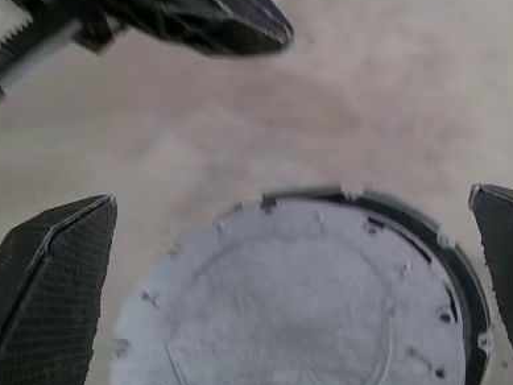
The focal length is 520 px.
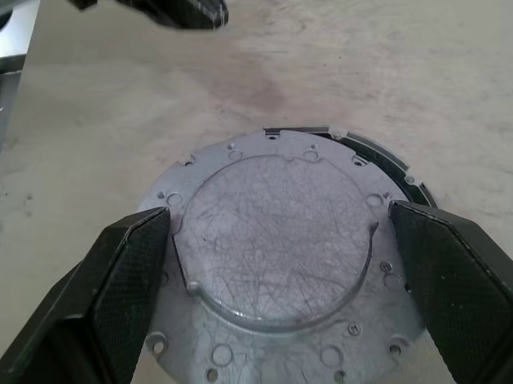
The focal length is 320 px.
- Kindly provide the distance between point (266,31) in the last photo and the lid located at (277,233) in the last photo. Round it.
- 16cm.
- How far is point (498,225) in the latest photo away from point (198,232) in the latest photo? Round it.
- 12cm.
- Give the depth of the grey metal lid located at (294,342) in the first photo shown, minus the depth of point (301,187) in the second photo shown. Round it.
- 3cm.
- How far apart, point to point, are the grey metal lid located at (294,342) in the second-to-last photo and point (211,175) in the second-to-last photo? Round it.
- 11cm.
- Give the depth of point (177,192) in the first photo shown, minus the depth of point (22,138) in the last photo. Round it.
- 6cm.
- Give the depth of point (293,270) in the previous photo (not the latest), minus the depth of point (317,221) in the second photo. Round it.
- 5cm.
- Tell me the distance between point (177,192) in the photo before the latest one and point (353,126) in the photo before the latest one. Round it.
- 8cm.
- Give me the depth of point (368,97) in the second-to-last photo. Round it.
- 24cm.
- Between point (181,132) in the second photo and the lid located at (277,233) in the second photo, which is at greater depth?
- Point (181,132) in the second photo.
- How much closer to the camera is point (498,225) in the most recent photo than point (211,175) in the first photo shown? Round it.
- 10cm.
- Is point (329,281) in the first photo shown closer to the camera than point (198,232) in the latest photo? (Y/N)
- N.
